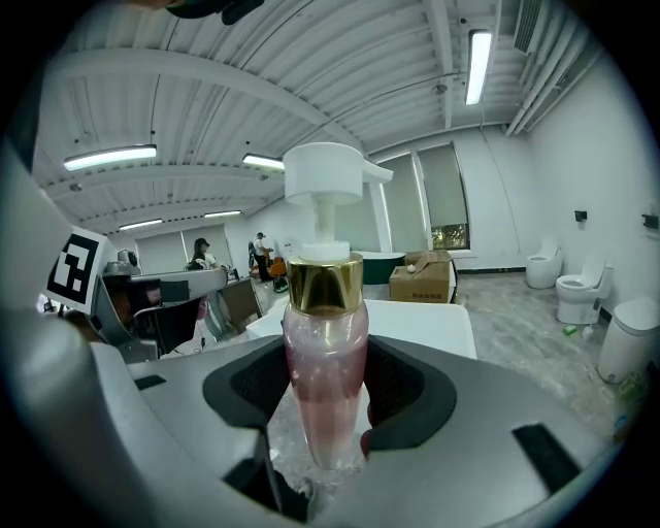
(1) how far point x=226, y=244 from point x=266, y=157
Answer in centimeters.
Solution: 458.8 centimeters.
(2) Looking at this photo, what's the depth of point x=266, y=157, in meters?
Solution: 1.963 meters.
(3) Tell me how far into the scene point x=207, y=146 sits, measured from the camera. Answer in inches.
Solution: 60.7 inches.
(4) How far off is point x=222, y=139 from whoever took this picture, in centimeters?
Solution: 153.9 centimeters.
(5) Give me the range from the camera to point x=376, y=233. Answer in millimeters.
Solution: 3248 millimeters.
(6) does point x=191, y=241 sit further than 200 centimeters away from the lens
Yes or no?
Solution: Yes.
